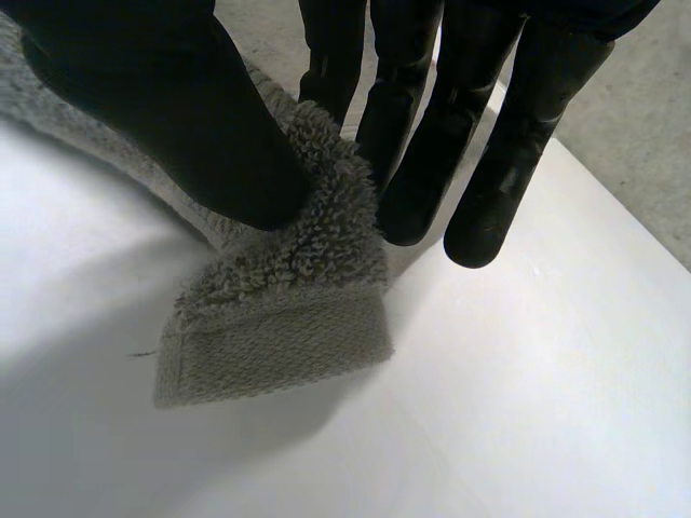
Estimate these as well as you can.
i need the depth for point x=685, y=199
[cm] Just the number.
53.0

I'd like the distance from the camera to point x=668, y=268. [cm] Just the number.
50.6

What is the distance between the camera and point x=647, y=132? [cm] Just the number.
52.8

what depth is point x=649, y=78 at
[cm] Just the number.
51.0

